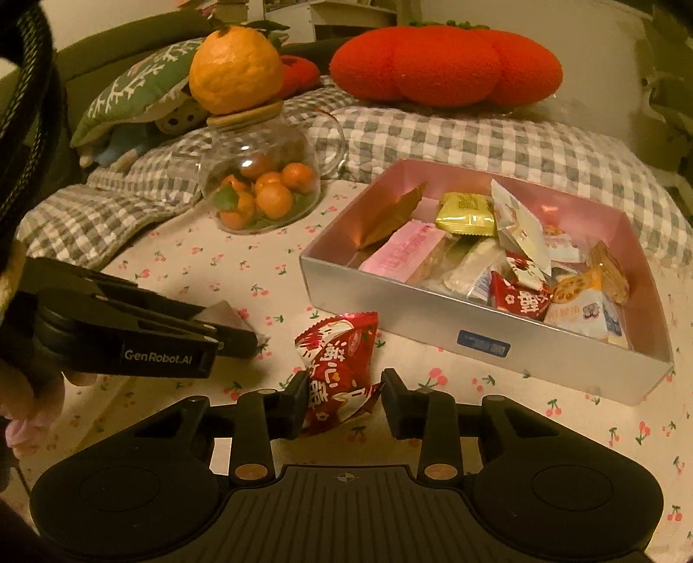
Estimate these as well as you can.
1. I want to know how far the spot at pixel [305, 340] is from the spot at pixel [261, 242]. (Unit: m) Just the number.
0.192
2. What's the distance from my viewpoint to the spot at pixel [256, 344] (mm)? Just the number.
195
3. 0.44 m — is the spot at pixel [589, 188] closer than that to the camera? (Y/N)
Y
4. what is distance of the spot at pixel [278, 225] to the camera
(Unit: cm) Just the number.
32.8
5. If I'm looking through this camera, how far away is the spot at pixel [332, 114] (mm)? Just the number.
397
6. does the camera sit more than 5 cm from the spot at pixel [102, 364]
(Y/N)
Y
